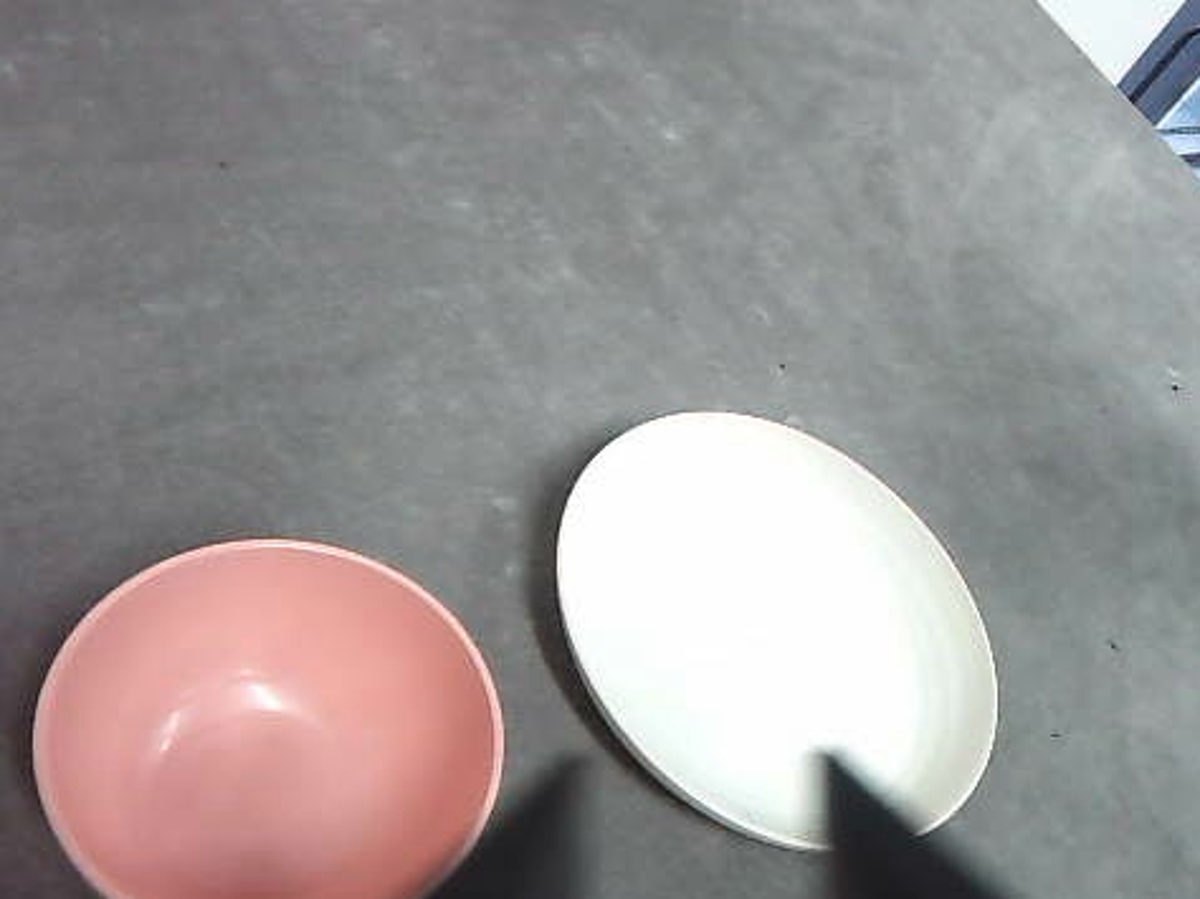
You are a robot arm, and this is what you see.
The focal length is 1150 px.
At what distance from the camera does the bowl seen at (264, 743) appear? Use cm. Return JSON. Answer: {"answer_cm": 35.2}
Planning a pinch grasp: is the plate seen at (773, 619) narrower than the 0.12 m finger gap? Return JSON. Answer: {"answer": false}
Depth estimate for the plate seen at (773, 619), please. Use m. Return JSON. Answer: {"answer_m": 0.479}
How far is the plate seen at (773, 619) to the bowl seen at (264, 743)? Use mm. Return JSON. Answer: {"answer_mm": 208}
